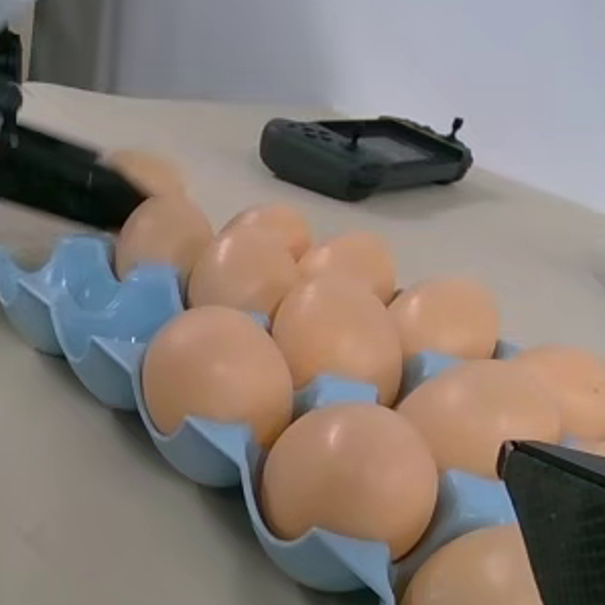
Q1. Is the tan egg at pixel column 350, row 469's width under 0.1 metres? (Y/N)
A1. Y

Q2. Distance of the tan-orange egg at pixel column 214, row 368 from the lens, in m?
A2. 0.23

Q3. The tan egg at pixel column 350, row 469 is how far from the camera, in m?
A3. 0.20

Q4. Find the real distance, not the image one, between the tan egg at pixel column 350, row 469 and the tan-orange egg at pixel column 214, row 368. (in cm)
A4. 5

